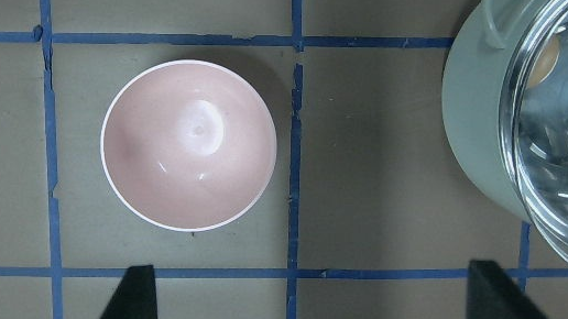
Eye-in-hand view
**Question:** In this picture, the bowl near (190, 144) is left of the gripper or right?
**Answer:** Left

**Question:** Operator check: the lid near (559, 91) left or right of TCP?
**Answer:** Right

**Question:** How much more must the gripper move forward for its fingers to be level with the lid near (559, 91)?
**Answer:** 31 cm

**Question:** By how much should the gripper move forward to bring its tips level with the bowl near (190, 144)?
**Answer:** 33 cm

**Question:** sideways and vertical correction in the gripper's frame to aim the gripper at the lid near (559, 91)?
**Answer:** 25 cm to the right / 3 cm up

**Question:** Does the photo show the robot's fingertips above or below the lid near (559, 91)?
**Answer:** Below

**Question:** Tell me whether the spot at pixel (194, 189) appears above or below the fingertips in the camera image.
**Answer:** Above

